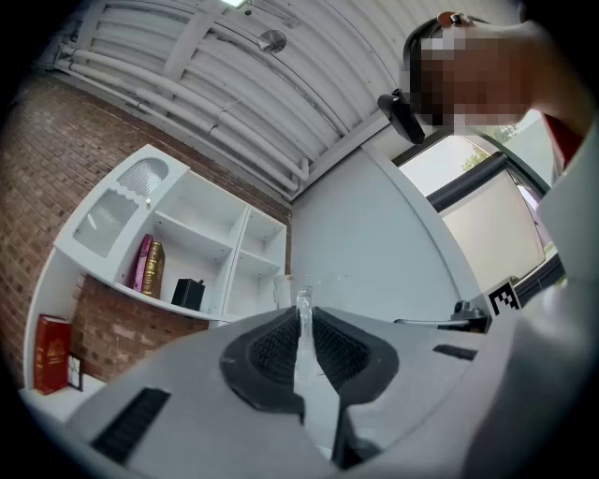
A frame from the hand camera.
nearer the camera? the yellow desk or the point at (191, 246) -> Not in this picture
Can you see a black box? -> Yes
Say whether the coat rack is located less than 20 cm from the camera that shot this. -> Not in this picture
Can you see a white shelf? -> Yes
